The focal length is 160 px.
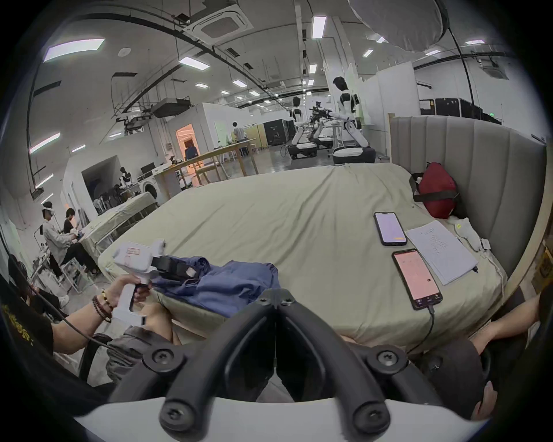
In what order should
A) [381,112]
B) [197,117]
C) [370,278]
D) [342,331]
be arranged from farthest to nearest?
[197,117] > [381,112] > [370,278] > [342,331]

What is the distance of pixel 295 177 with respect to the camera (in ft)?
3.412

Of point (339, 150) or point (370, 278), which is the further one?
point (339, 150)

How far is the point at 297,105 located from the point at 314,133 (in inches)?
59.23

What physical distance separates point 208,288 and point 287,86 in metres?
9.535

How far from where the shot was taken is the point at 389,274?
0.301 m

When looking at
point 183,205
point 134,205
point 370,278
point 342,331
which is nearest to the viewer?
point 342,331

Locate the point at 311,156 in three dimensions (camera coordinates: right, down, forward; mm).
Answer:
(857, -1584, 3767)

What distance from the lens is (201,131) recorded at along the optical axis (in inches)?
244.77

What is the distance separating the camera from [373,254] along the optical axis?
14.39 inches

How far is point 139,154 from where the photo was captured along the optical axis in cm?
533.7

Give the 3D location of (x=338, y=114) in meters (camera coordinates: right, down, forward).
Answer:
(0.896, -1.544, 1.932)

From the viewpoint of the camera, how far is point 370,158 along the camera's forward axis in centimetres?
215.8

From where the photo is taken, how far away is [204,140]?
21.111ft

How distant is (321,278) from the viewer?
348 millimetres

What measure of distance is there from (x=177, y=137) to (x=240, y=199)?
8272 mm

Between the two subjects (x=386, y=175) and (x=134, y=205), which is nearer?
(x=386, y=175)

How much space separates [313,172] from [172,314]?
1090 millimetres

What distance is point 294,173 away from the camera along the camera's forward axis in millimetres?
1138

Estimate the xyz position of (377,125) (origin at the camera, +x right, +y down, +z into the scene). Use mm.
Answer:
(2118, -2018, 2635)

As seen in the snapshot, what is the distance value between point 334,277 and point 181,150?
878.2 centimetres

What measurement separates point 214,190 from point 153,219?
527mm

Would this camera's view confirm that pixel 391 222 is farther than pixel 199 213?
No
